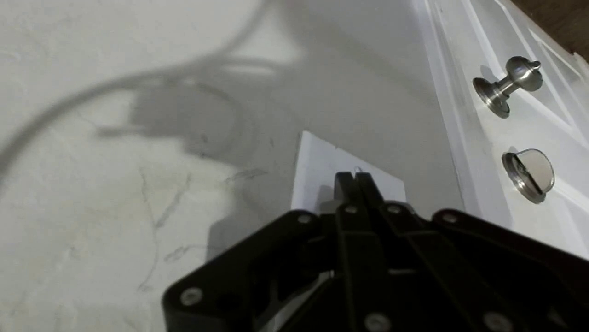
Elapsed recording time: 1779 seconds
For this image, determine the depth of the surface at 188,288. Report lengths in millimeters. No need to be exact. Use a full sentence.
Measured from the camera, the surface at 188,288 is 88 millimeters away.
how about the surface at 285,50, is it farther than 100 millimeters from the camera
Return a boolean.
True
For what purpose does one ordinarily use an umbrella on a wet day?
One uses an umbrella to stay dry in the rain.
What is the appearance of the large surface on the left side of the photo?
A pale, marble-like surface with faint veins
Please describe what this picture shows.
A black gripper is positioned by a white, square-edged object against a pale veined surface marked by shadows, with a white panelled surface bearing metal fittings to the right.
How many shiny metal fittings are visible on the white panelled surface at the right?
There are two shiny metal fittings.
Between the surface at 237,215 and the spot at 319,169, what's closest to the camera? Use a full sentence.
Of the surface at 237,215 and the spot at 319,169, nearest the camera position is the surface at 237,215.
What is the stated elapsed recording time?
The elapsed recording time is 1779 seconds.
What's the camera's distance to the surface at 352,258? Report lengths in millimeters. No need to be exact. Use a full sentence.
The surface at 352,258 is at a depth of 93 millimeters.
